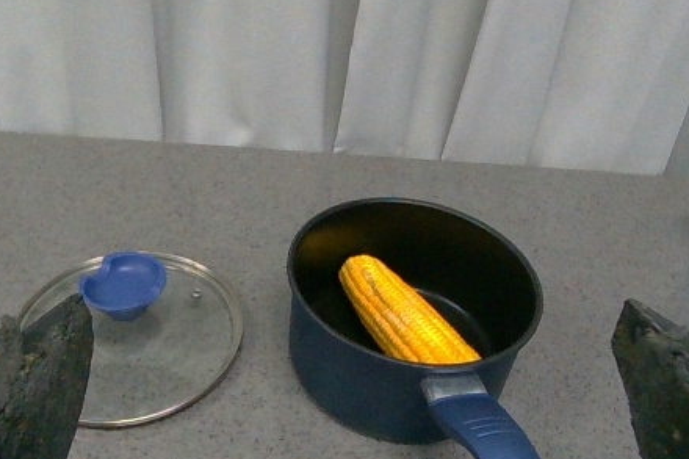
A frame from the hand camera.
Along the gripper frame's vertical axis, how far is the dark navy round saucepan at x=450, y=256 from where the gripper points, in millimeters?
209 mm down
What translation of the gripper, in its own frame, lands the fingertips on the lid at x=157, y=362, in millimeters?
105 mm to the left, 254 mm down and 255 mm forward
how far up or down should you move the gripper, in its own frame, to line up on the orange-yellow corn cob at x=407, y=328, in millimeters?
207 mm down
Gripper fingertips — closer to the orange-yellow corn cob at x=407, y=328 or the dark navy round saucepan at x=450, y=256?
the orange-yellow corn cob
